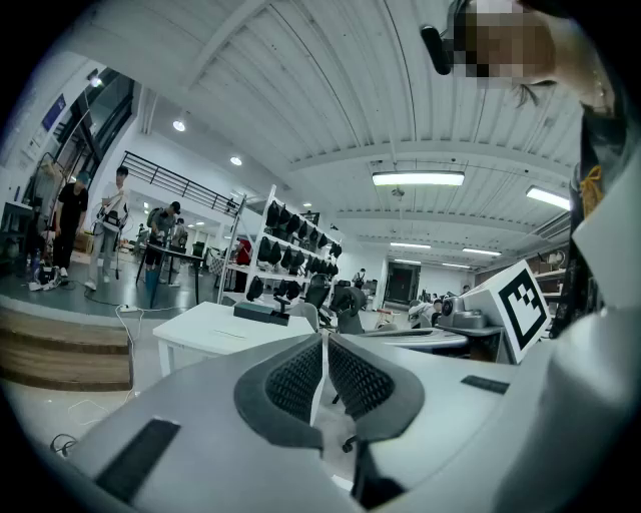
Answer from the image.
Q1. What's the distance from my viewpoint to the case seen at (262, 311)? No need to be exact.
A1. 94 centimetres.

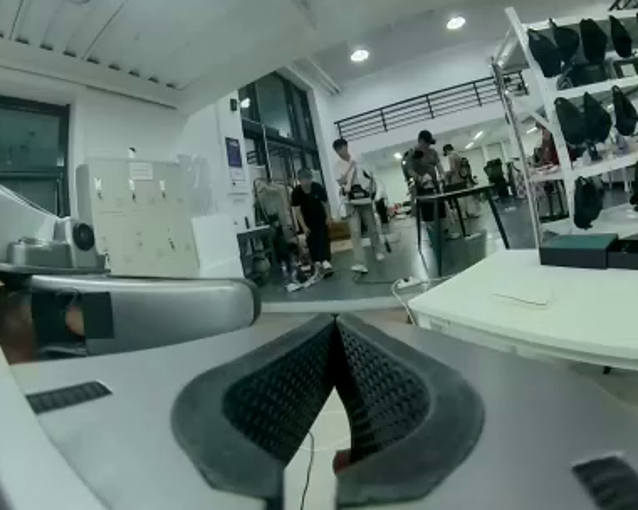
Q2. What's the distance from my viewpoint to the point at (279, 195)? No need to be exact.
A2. 435 centimetres.

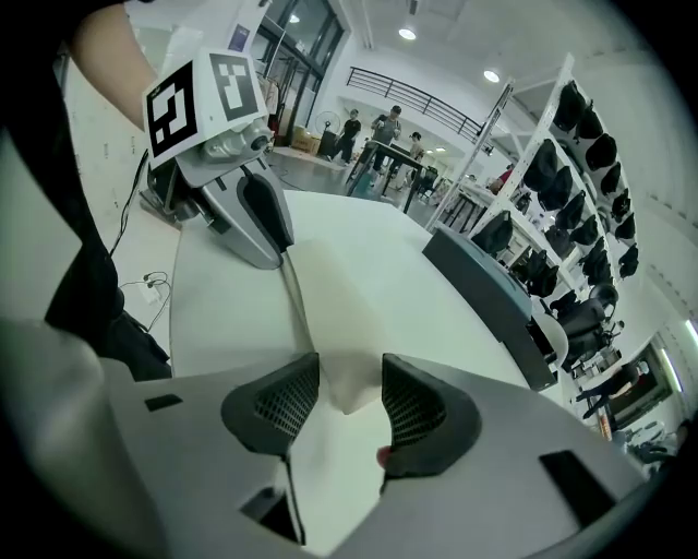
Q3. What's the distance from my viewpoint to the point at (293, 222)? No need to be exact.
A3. 27 centimetres.

